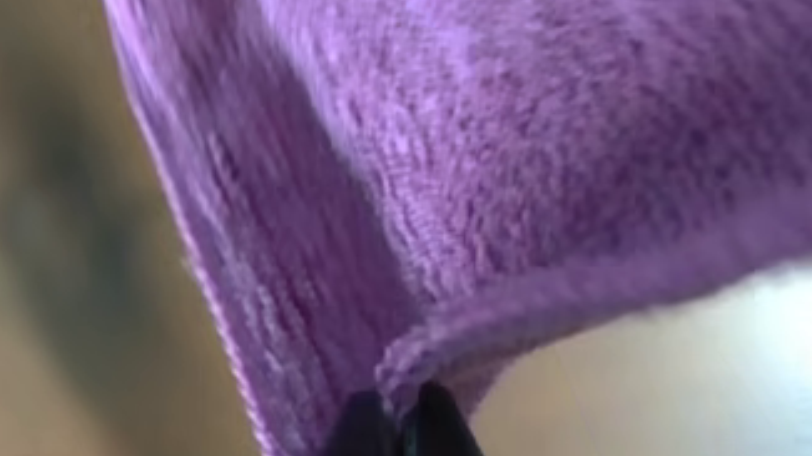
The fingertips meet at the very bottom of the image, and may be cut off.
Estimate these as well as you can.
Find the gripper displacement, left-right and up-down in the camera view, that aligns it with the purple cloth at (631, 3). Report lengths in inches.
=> right: 1.1 inches and up: 1.9 inches
